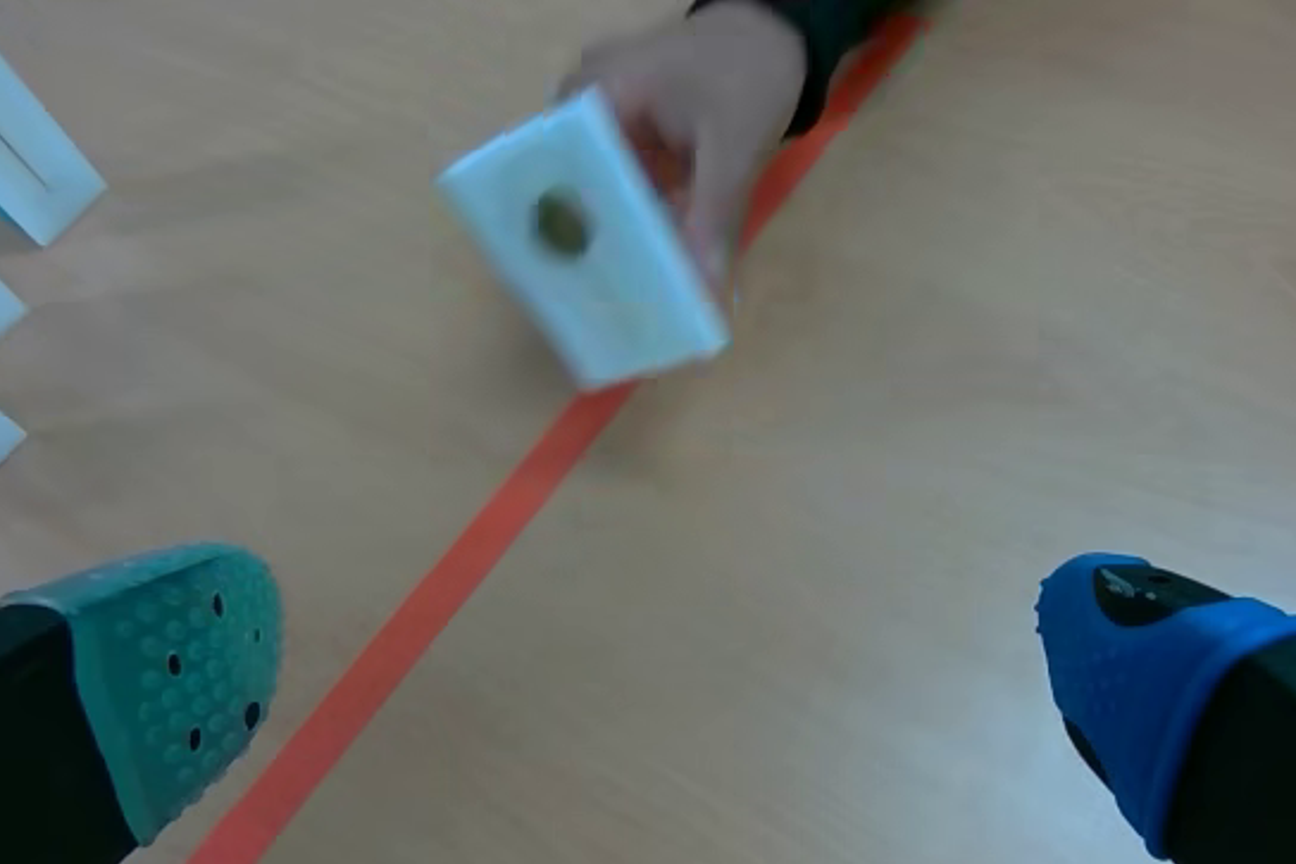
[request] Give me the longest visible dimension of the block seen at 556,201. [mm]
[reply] 86
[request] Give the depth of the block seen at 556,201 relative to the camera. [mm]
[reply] 285
